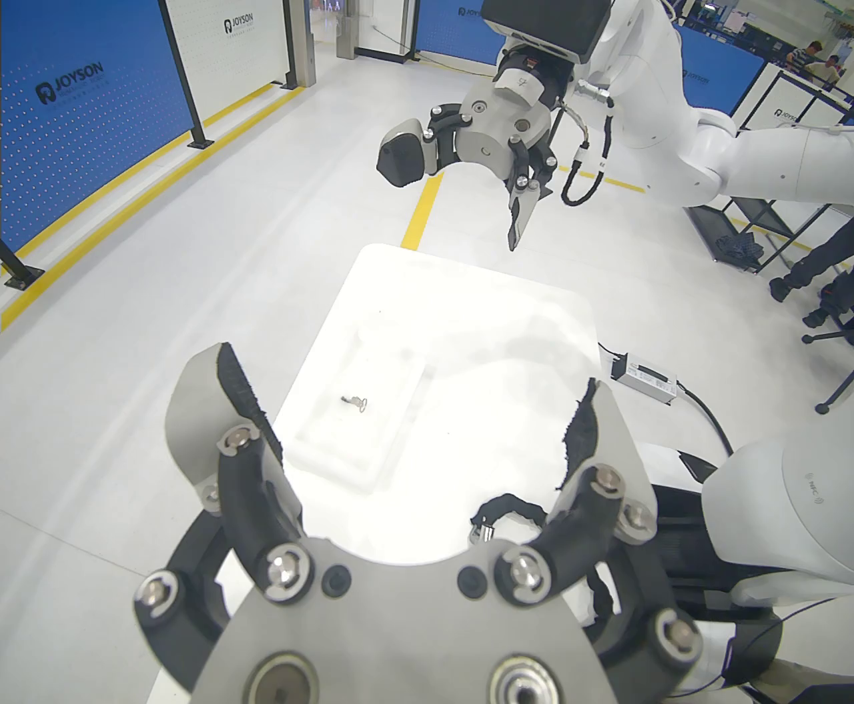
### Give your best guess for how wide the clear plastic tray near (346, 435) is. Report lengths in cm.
approximately 15.1 cm

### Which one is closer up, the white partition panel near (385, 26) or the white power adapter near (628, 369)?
the white power adapter

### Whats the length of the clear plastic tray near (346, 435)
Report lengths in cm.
approximately 26.5 cm

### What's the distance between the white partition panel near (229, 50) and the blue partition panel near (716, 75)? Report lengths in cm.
approximately 533.0 cm

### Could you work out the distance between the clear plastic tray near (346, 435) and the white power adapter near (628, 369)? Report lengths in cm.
approximately 142.7 cm

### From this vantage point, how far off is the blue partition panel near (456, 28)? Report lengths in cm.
approximately 373.8 cm

